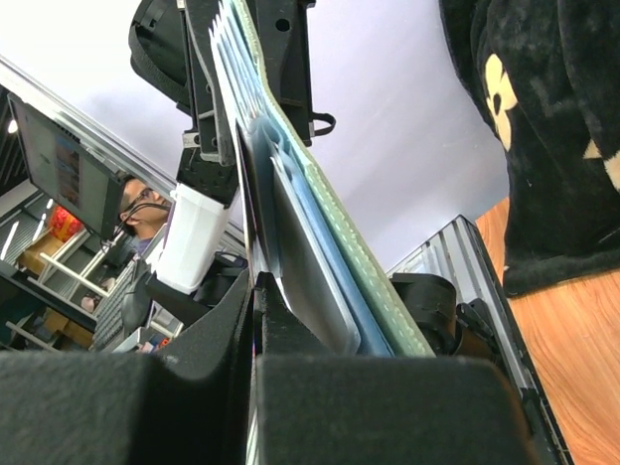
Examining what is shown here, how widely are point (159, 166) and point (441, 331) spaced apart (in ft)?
1.848

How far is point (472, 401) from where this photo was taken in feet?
0.108

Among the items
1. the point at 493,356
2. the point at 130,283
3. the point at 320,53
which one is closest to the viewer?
the point at 493,356

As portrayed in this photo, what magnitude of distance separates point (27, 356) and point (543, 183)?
20.69 inches

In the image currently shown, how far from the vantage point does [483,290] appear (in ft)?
1.975

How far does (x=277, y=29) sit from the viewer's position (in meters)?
0.215

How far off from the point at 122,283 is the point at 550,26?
2.361 ft

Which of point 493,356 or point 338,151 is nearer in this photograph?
point 493,356

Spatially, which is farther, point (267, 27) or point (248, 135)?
point (267, 27)

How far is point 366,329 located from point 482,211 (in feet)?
2.362

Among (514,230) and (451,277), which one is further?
(451,277)

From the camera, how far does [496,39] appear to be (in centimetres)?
50.4

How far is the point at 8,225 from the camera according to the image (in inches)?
155.49

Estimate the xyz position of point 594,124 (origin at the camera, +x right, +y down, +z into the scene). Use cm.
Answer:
(25.7, -9.8, 40.6)

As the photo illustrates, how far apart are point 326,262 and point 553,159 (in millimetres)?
432

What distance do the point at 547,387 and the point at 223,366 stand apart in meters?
0.469

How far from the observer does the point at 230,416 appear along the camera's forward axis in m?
0.070

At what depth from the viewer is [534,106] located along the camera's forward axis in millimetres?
456

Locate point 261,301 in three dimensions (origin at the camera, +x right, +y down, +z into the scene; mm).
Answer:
(-13, 18, 113)

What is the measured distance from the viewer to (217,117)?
0.180 meters

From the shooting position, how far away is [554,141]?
17.43 inches

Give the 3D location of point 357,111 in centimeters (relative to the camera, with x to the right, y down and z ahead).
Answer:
(7.3, -19.2, 68.4)

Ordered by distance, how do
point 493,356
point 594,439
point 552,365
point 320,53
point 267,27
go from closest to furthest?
1. point 267,27
2. point 594,439
3. point 552,365
4. point 493,356
5. point 320,53
